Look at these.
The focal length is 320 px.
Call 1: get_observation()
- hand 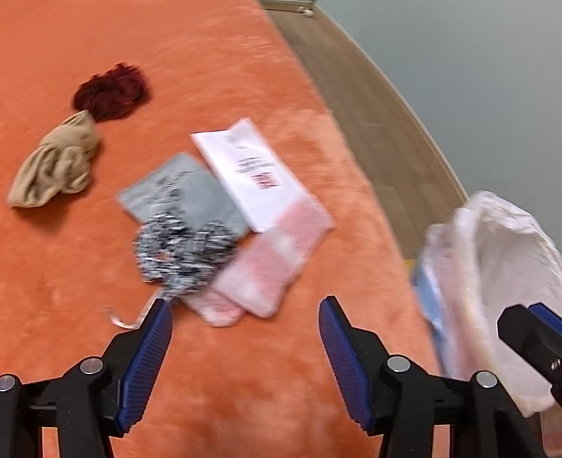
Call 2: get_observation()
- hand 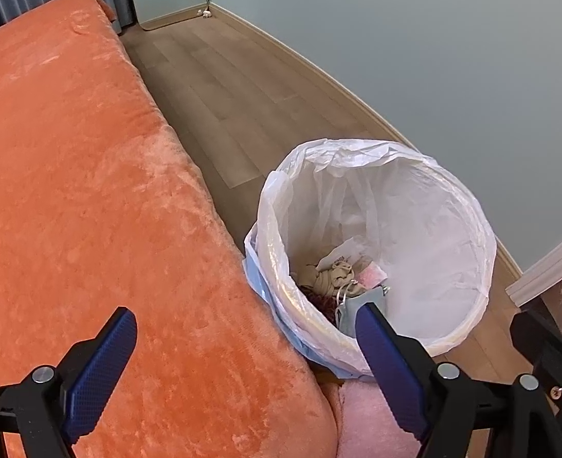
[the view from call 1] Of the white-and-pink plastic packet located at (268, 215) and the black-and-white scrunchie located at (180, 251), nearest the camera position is the black-and-white scrunchie.
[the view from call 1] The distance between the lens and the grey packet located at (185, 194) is 253 mm.
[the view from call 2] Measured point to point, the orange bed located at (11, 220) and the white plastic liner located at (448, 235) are 563 mm apart.
